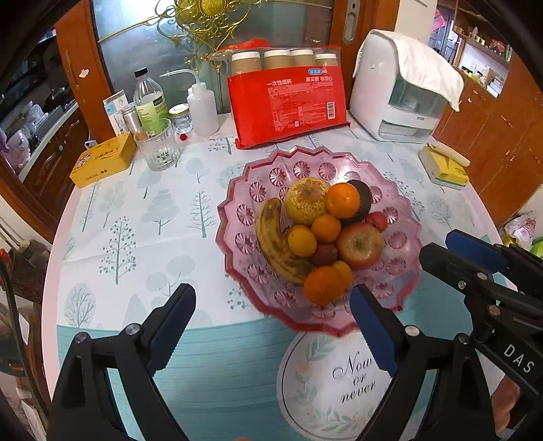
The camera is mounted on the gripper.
- the spot at pixel column 238, row 52 depth beyond the spot at pixel column 224, row 341: 4.7 cm
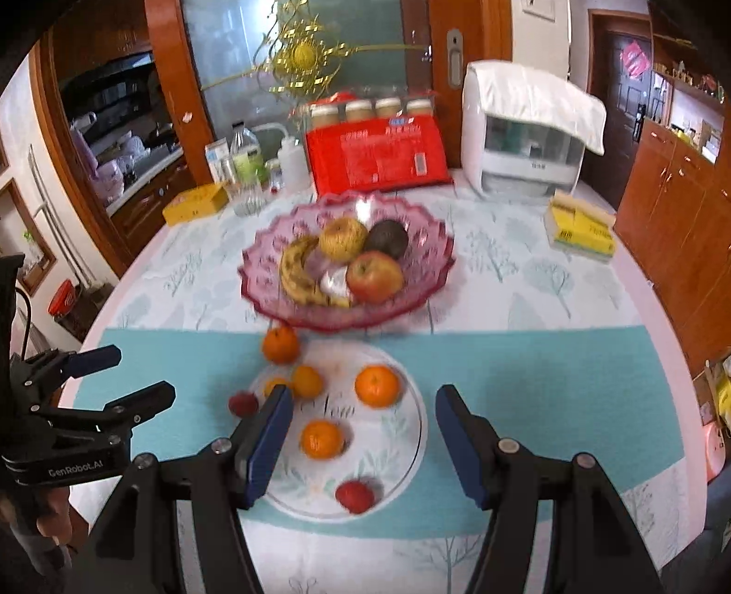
- the spot at pixel column 139, row 276 depth beyond the spot at pixel column 464, row 376: 20.2 cm
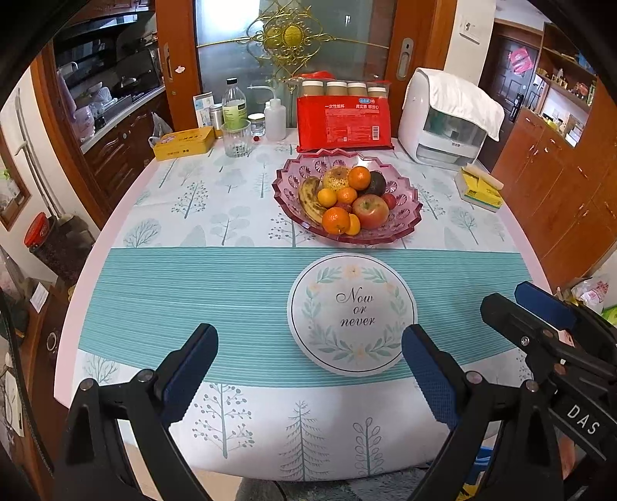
- the spot at pixel column 322, row 153 depth beyond the spot at pixel column 456, row 266: 7.8 cm
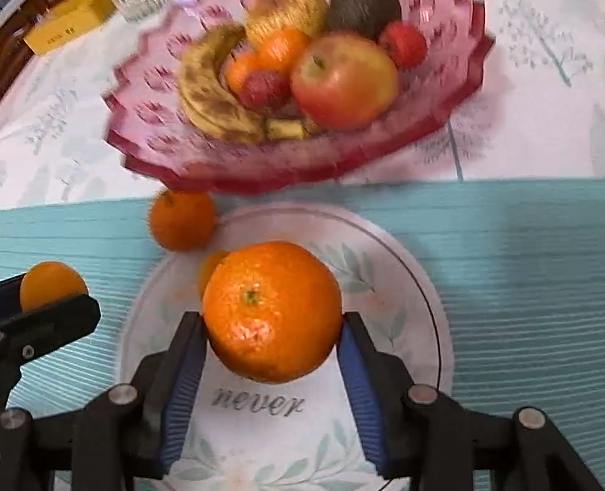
- the spot at pixel column 84, row 57 depth beyond the spot at pixel column 103, row 281: 18.3 cm
